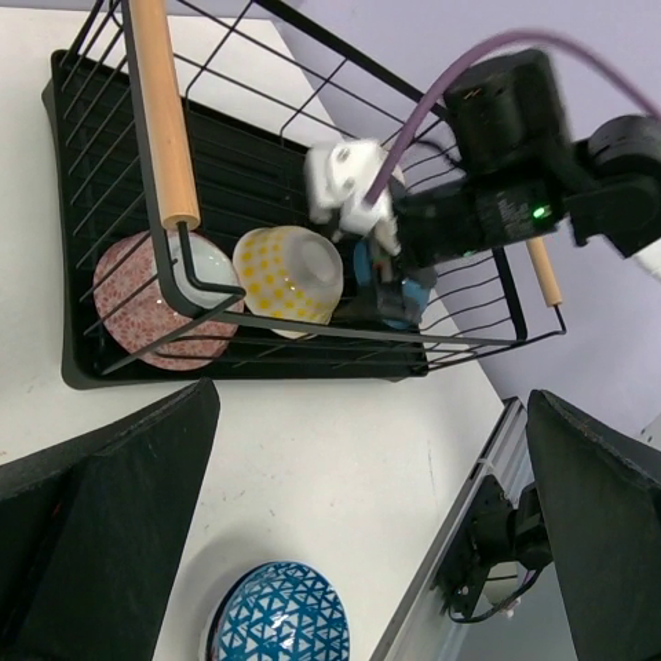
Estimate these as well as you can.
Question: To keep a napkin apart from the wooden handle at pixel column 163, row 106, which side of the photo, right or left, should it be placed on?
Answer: right

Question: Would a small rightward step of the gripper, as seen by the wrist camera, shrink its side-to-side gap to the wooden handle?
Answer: no

